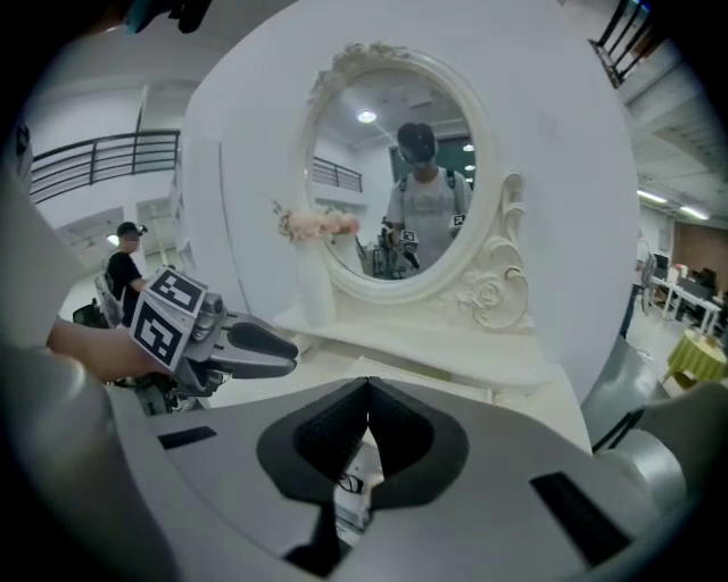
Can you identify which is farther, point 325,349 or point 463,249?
point 325,349

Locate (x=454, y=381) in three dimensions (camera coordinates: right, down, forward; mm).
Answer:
(153, 157, 269)

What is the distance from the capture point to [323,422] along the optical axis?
64 mm

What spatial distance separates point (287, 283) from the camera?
0.691m

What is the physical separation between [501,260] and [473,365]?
0.663 feet

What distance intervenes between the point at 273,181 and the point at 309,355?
63.6 centimetres

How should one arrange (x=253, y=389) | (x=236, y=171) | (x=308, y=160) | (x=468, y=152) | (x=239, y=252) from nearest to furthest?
(x=468, y=152) → (x=253, y=389) → (x=308, y=160) → (x=236, y=171) → (x=239, y=252)

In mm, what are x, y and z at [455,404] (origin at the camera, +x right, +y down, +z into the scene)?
(42, 53, 70)

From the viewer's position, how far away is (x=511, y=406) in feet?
0.751

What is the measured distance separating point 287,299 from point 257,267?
27.2 cm

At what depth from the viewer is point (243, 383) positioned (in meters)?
0.372

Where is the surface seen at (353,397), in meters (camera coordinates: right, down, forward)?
(-0.008, 0.056, 0.085)

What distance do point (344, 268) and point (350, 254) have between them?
0.079m

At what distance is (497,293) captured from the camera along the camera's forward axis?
0.967 feet

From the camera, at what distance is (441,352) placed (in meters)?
0.308

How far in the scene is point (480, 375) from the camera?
23.9cm

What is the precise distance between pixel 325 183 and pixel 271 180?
0.266m

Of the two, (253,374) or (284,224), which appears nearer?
(253,374)

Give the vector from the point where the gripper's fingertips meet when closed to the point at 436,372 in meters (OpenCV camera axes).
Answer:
(0.133, 0.094, 0.185)

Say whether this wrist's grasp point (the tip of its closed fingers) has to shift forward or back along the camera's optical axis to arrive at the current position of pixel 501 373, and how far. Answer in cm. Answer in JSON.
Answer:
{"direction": "forward", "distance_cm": 12.4}

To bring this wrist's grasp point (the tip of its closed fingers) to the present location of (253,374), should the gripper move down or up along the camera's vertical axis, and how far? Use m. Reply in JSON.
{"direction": "down", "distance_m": 0.037}

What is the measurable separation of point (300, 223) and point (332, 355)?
36.6 centimetres

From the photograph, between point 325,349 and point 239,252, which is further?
point 239,252

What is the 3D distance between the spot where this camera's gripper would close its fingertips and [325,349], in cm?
43.6

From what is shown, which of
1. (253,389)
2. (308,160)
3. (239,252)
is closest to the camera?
(253,389)

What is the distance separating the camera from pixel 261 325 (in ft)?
0.726

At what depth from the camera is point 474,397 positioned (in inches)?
8.45
